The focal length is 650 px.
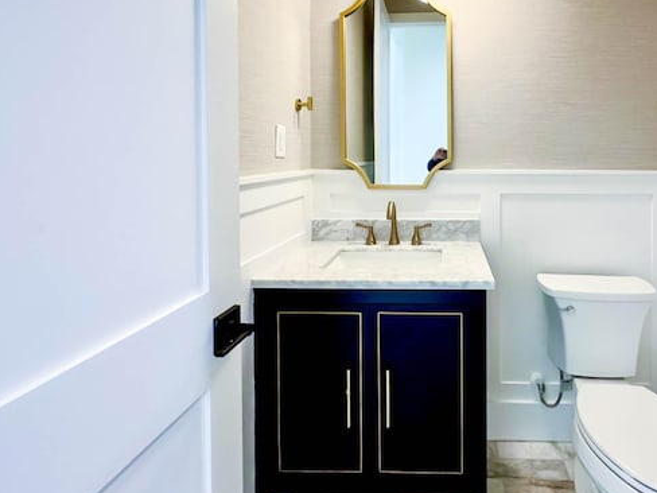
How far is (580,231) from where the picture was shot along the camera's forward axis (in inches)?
105

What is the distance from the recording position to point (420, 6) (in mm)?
2625

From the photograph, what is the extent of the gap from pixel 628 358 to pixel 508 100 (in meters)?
1.10

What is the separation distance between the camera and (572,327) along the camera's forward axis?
235 centimetres

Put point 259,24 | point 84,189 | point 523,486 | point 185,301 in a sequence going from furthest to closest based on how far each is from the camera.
point 523,486
point 259,24
point 185,301
point 84,189

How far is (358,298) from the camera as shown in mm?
1841

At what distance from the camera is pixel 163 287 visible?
0.77 metres

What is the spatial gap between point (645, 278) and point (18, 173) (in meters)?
2.61

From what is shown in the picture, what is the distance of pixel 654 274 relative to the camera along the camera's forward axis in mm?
2619

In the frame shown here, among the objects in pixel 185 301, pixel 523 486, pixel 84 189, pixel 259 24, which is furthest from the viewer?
pixel 523 486

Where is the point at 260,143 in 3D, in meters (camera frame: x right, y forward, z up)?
(-0.20, 1.96, 0.31)

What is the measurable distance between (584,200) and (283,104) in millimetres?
1305

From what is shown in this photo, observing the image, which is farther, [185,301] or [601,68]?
[601,68]

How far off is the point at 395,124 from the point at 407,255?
1.84ft

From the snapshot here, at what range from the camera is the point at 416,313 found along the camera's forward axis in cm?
183

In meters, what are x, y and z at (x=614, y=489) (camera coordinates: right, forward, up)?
(0.71, 1.59, -0.60)

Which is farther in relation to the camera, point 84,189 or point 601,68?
point 601,68

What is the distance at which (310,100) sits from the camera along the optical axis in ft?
8.18

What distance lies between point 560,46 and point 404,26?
0.63 metres

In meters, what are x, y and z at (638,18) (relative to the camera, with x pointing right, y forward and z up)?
(1.23, 2.56, 0.90)

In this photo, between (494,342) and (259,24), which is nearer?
(259,24)

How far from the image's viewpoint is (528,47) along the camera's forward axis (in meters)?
2.61

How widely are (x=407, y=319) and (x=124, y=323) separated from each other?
124 cm
